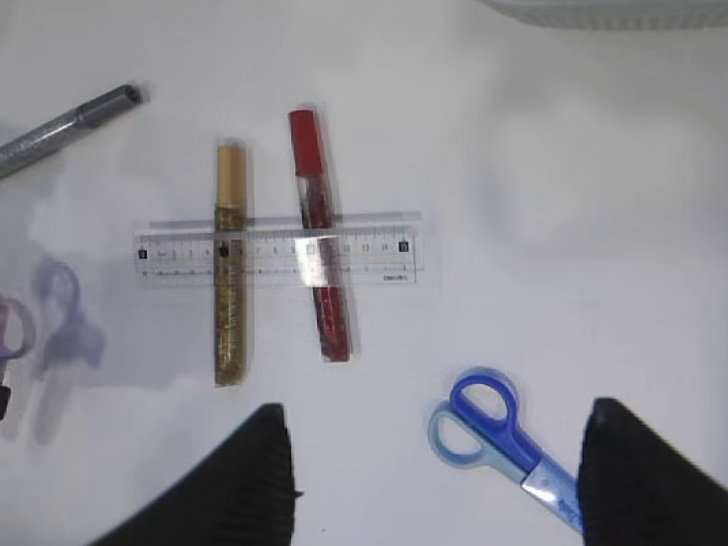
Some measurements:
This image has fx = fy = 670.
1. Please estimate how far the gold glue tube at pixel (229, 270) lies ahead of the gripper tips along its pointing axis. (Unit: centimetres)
It's 23.3 centimetres.
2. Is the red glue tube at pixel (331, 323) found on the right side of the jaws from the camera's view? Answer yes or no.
No.
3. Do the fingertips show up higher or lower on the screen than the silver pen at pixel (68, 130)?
In the photo, the fingertips appear lower than the silver pen at pixel (68, 130).
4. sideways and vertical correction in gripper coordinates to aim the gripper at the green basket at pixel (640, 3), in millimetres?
The alignment correction needed for the green basket at pixel (640, 3) in the end effector's frame is 68 millimetres to the right and 65 millimetres up.
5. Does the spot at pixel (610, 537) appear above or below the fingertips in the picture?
In the picture, the spot at pixel (610, 537) is below the fingertips.
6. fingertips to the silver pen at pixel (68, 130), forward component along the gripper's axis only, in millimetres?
About 285 millimetres along the axis.
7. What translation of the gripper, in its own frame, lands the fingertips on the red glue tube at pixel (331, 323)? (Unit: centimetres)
Using the gripper's own axes, the move from the fingertips to the red glue tube at pixel (331, 323) is 4.9 centimetres to the left, 9.1 centimetres down and 20.8 centimetres forward.
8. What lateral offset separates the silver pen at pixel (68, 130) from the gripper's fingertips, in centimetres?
Probably 19.9 centimetres to the left.
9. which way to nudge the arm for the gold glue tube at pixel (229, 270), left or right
left
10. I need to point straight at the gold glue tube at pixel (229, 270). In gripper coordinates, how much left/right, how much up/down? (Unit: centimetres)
Shift 10.5 centimetres to the left and 7.1 centimetres down.
